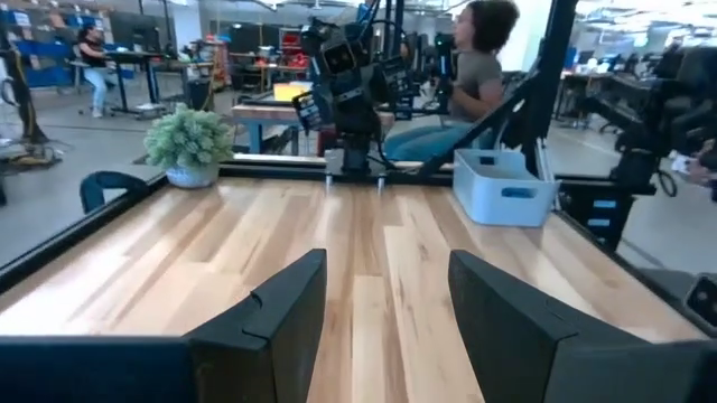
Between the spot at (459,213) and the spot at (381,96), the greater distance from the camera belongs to the spot at (459,213).
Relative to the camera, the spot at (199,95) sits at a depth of 183.5 inches.
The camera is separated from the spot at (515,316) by 2.8 inches.
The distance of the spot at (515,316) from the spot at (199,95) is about 206.7 inches.
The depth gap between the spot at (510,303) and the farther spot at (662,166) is 27.1 inches.
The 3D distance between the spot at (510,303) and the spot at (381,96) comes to 19.7 inches.
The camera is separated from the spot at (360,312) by 14.9 inches.
